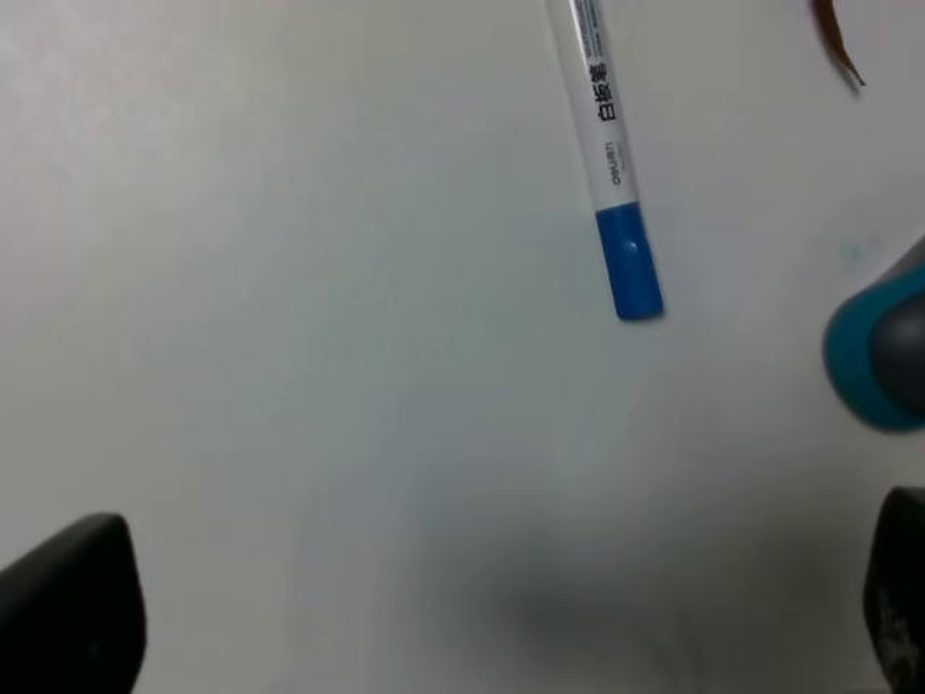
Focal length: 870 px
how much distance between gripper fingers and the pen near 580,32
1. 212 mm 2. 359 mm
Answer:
1.
